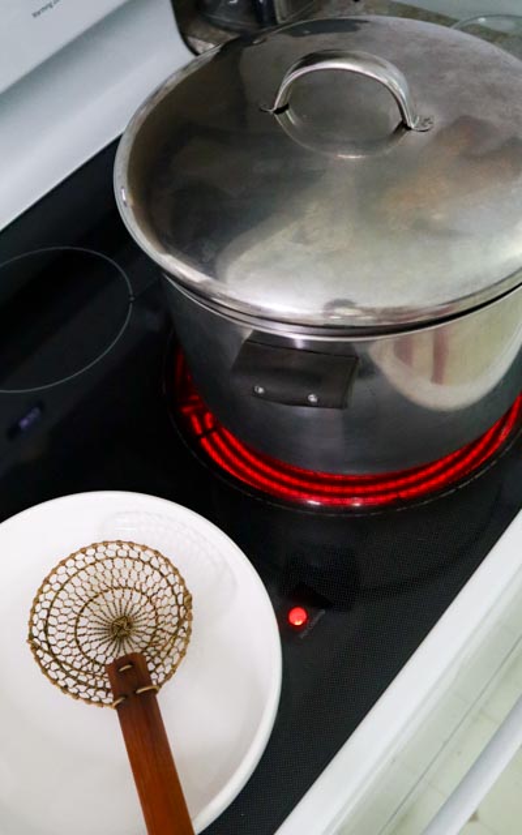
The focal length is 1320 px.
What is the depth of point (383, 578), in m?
1.006
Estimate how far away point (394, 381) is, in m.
0.902
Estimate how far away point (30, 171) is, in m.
1.254
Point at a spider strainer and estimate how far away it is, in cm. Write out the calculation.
Location: (108, 617)
Endpoints: (34, 656), (182, 578)
Span in the image = √((182 − 34)² + (656 − 578)²) = 167 px
Actual span ≈ 12.5 cm
Distance from the camera = focal length × actual span ÷ span in the image = 1320 × 12.5 ÷ 167 = 98.8 cm
